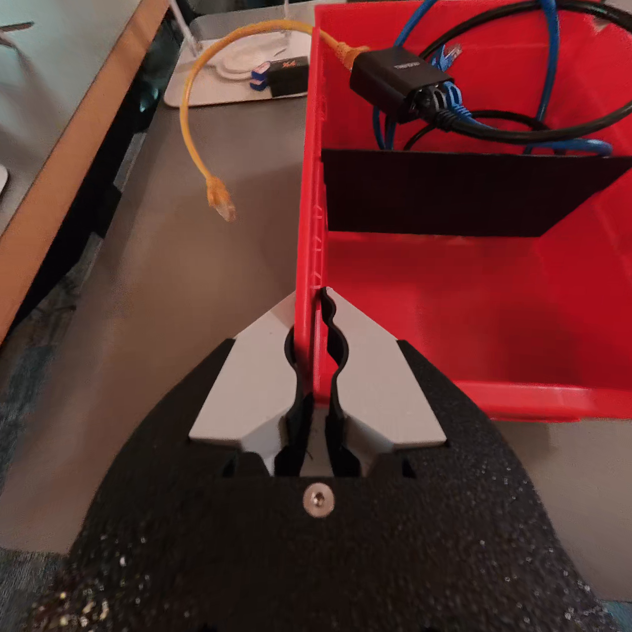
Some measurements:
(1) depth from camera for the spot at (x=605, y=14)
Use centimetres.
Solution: ~16.4cm.
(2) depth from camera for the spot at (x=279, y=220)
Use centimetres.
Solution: ~27.5cm.
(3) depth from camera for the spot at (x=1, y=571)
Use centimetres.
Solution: ~80.0cm.
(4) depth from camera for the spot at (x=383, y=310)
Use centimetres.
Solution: ~21.6cm.
